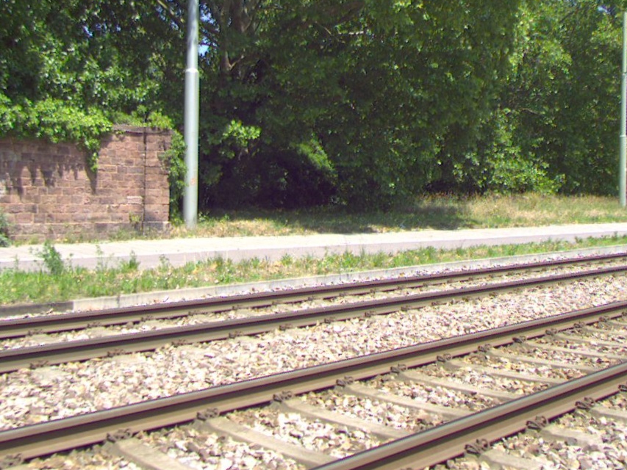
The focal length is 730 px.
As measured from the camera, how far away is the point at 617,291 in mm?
10821

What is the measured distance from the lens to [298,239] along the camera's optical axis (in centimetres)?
1673

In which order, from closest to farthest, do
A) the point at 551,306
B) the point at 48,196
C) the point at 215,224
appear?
the point at 551,306 → the point at 48,196 → the point at 215,224

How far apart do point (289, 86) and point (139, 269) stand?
13.3 meters

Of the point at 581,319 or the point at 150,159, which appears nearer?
the point at 581,319

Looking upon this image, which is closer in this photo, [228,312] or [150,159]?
[228,312]

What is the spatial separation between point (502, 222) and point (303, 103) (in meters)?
8.49

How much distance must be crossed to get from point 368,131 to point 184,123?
10894mm

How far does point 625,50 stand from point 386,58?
2090cm

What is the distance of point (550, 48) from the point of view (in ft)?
135

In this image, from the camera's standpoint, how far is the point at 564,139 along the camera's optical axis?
1742 inches

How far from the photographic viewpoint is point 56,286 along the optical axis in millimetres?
8720

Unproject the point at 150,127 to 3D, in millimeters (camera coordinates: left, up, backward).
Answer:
(3494, 2208, -15276)

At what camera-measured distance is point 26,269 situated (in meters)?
9.70

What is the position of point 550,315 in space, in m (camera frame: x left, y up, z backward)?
(-2.71, -0.88, -8.71)

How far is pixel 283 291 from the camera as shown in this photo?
932cm

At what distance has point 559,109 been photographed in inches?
1777

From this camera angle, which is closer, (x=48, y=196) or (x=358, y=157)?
(x=48, y=196)

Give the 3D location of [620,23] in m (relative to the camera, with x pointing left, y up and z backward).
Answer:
(-16.92, 11.32, -41.70)

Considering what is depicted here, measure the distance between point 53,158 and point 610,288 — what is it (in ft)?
33.1

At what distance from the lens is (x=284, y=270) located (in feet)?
36.7

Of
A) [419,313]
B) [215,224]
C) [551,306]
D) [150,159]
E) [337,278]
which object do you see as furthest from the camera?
[215,224]

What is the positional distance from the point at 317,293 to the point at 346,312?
6.19 ft
